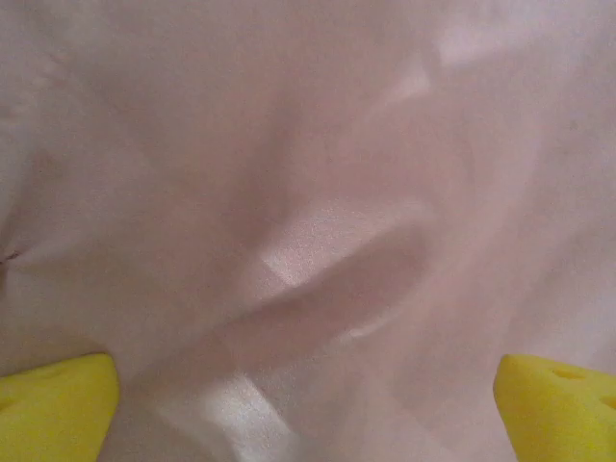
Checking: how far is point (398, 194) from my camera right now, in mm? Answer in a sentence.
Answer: Looking through the camera, point (398, 194) is about 122 mm away.
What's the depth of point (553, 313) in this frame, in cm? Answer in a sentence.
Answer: The estimated depth of point (553, 313) from the camera is 17.5 cm.
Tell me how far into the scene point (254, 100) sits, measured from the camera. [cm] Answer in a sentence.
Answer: The range from the camera to point (254, 100) is 9.6 cm.
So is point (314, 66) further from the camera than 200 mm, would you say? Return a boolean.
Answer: false
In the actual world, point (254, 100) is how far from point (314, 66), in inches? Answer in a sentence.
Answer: The distance from point (254, 100) to point (314, 66) is 0.8 in.
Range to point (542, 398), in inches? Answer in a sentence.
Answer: The depth of point (542, 398) is 3.0 in.
